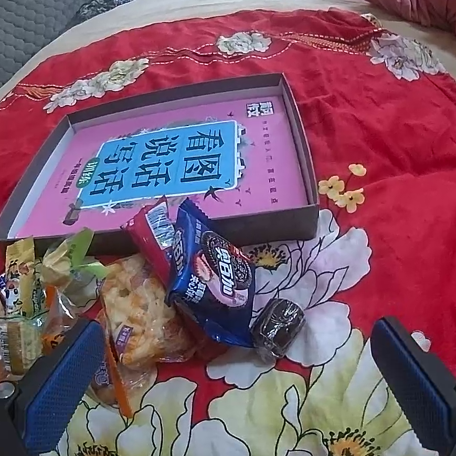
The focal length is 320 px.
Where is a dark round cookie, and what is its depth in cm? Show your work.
Position in the image: (279, 327)
Opposite edges: (258, 353), (293, 302)
Size in pixels = √((293 − 258)² + (353 − 302)²) = 62 px
Real size ≈ 3.6 cm
Depth = focal length × real size ÷ size in pixels = 320 × 3.6 ÷ 62 = 18.6 cm
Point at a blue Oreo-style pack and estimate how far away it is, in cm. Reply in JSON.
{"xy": [212, 279], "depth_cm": 17.2}
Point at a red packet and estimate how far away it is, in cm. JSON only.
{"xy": [149, 237], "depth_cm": 20.1}
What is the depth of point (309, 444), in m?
0.142
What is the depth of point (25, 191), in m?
0.306
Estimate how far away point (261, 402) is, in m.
0.162
